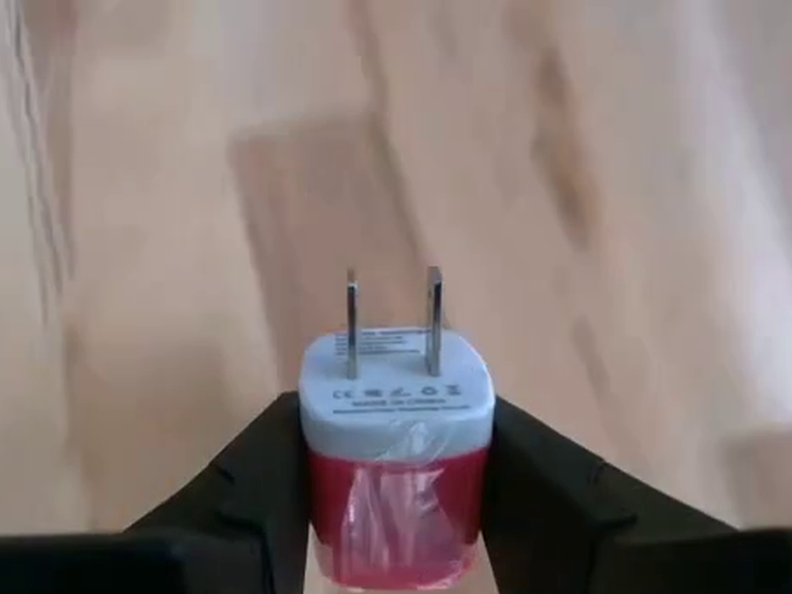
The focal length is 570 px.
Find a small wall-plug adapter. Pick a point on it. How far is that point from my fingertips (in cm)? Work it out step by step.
Where the fingertips would meet: pixel (398, 411), depth ≈ 10.9 cm
Small wall-plug adapter: pixel (396, 395), depth ≈ 8.6 cm
Ahead = object depth − fingertip depth = 8.6 − 10.9 = -2.3 cm
Right of the fingertips ≈ -0.2 cm
Down from the fingertips ≈ -0.6 cm
Straight-line distance = √(ahead² + right² + down²) = √((-2.3)² + (-0.2)² + (-0.6)²) = 2.4 cm
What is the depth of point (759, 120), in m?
0.144
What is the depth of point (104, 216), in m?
0.138
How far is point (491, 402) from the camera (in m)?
0.085
